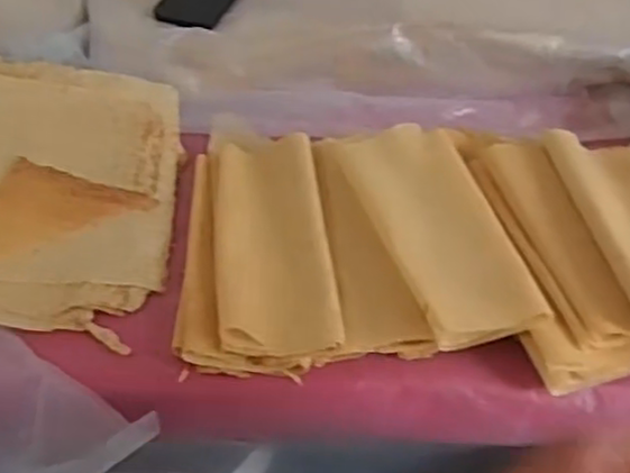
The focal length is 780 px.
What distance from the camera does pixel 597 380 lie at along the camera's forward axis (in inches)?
25.46

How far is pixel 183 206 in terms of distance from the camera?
78.3cm

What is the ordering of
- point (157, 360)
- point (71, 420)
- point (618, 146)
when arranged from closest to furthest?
1. point (71, 420)
2. point (157, 360)
3. point (618, 146)

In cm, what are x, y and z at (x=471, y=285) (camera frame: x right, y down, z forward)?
(13.5, 4.3, 67.4)

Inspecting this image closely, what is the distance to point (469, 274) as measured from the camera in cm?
68.5

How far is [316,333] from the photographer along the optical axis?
65.8 centimetres

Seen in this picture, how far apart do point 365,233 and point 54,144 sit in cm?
32.3

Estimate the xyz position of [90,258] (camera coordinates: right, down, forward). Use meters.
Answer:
(-0.204, 0.021, 0.710)

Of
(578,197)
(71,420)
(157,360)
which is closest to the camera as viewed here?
(71,420)

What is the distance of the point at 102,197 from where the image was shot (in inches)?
29.60

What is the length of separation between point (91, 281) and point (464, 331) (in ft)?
1.071

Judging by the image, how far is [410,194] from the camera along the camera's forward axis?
0.752 metres

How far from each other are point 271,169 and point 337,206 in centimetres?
8.2

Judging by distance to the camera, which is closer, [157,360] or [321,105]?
[157,360]

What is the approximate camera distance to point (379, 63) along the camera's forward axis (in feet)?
2.931

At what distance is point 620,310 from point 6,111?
60.8 cm

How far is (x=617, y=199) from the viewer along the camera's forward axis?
0.741 m

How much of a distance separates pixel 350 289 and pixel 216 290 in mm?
119

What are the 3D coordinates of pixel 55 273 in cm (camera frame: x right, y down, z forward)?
(-23.0, 3.3, 69.3)

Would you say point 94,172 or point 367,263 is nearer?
point 367,263

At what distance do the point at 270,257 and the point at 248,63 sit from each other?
0.864 feet

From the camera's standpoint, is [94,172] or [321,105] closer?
[94,172]

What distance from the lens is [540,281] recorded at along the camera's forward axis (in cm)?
68.7
